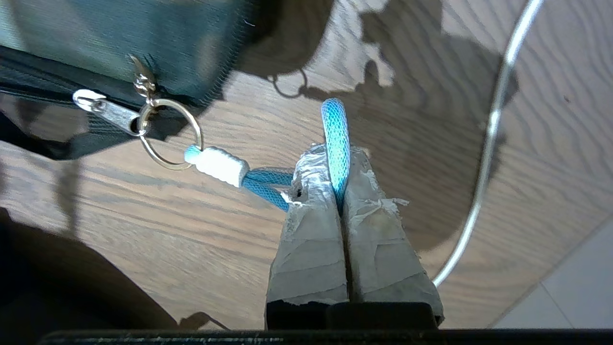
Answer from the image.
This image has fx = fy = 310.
depth reading for the spot at pixel x=277, y=110 ... 30.7 cm.
the spot at pixel x=427, y=189 camera depth ... 34.4 cm.
distance camera to the spot at pixel x=387, y=72 ... 28.2 cm.
depth at the spot at pixel x=360, y=99 ... 29.6 cm.
the spot at pixel x=267, y=160 camera range ... 33.6 cm.
estimated 3D distance, the spot at pixel x=277, y=110 to the spot at pixel x=360, y=99 ... 8.3 cm.
the spot at pixel x=424, y=96 observed depth ... 29.0 cm.
